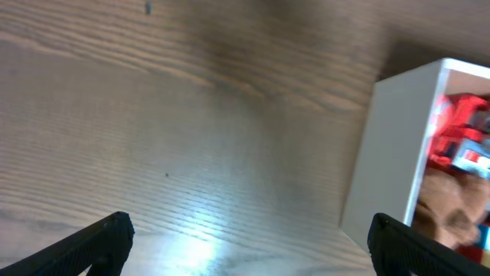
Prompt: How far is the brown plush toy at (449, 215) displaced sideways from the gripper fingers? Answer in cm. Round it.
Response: Right: 19cm.

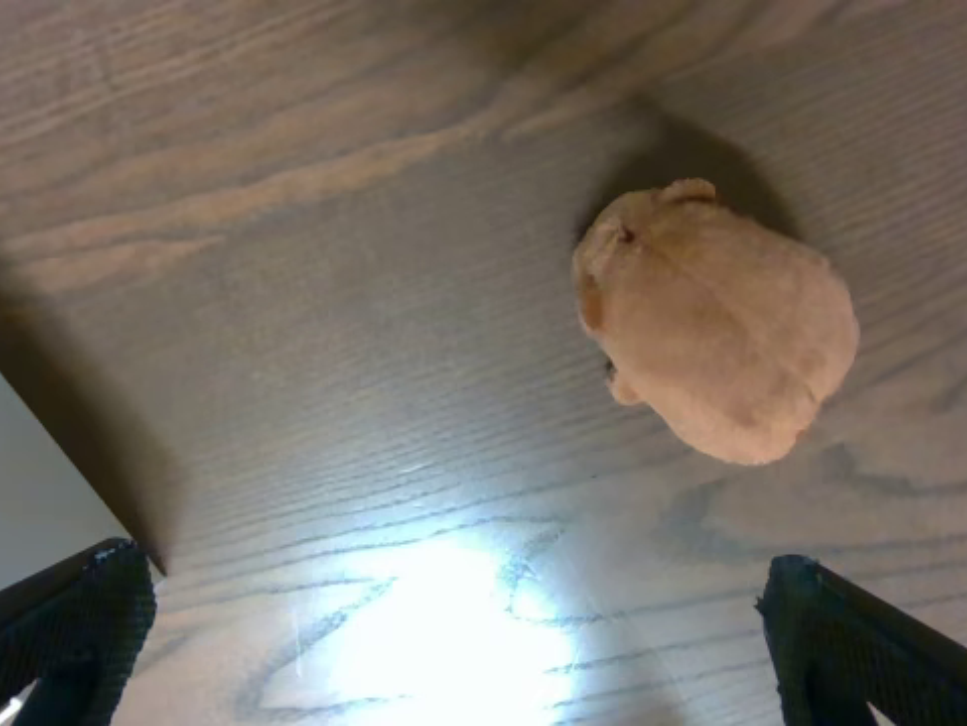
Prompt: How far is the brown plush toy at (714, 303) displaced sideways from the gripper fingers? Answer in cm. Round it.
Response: Right: 9cm.

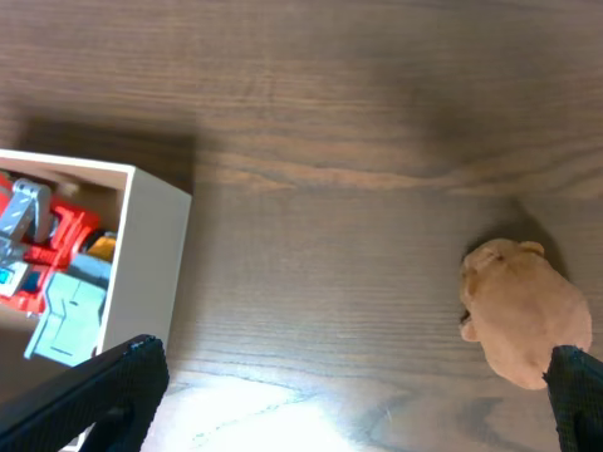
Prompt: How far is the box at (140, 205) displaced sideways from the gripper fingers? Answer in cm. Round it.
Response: Left: 15cm.

